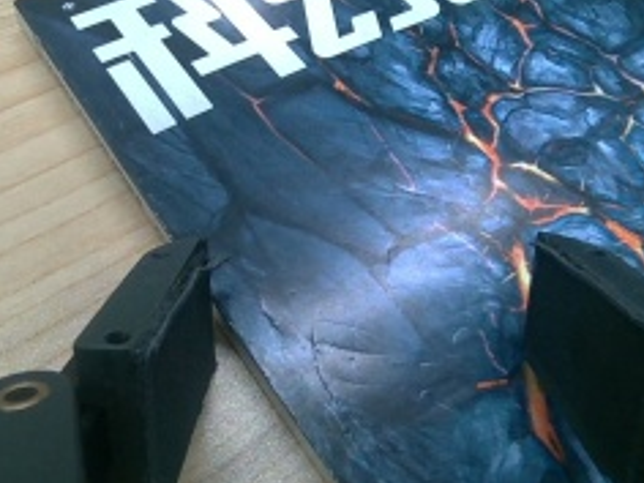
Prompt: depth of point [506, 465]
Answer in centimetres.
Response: approx. 9.6 centimetres

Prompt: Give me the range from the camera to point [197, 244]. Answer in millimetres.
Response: approx. 96 millimetres

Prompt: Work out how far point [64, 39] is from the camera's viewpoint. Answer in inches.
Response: approx. 5.2 inches

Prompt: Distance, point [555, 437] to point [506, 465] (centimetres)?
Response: approx. 1.0 centimetres

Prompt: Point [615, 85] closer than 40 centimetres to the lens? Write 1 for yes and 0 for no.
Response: 1

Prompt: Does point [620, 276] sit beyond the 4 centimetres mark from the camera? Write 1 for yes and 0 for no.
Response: 1

